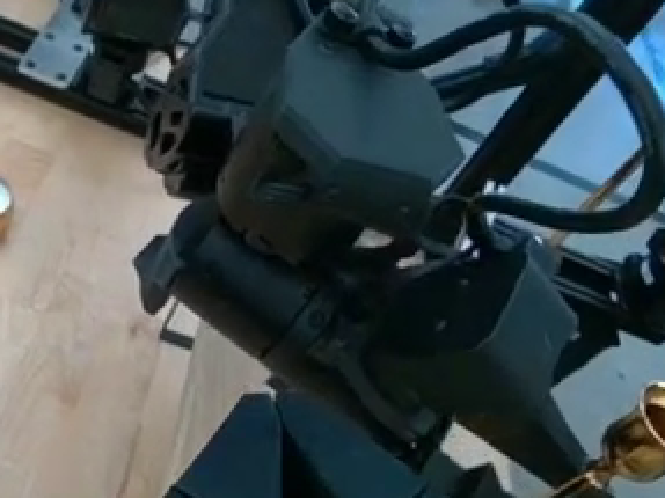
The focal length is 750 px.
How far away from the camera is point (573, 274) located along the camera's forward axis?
866 mm

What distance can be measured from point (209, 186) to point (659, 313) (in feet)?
2.173

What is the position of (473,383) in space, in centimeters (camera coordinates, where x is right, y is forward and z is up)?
(4.6, 26.4, -4.6)

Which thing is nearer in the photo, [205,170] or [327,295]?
[327,295]

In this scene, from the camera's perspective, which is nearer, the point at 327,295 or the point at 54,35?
the point at 327,295

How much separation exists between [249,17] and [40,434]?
0.318 metres

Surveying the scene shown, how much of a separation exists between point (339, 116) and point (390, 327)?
84mm

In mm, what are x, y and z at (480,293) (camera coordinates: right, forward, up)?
(49, 267, -15)

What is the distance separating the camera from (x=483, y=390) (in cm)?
26.6

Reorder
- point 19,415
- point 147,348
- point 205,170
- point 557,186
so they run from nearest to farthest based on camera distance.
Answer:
1. point 205,170
2. point 19,415
3. point 147,348
4. point 557,186

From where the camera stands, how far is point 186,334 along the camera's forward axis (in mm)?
596

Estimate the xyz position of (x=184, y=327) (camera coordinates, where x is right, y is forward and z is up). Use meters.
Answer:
(-0.121, 0.600, -0.064)

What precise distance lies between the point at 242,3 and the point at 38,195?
36.3cm

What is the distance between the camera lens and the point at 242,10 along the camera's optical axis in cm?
33.2

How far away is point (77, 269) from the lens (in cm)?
58.8

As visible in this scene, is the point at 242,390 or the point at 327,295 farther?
the point at 242,390

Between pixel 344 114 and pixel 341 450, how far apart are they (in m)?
0.172

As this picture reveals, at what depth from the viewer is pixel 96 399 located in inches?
20.51

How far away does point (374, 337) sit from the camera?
287 mm

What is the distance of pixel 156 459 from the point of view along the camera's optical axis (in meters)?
0.514

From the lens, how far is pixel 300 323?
0.287 metres

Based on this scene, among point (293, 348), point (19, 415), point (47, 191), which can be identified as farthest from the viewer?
point (47, 191)

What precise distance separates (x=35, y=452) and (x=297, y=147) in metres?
0.345
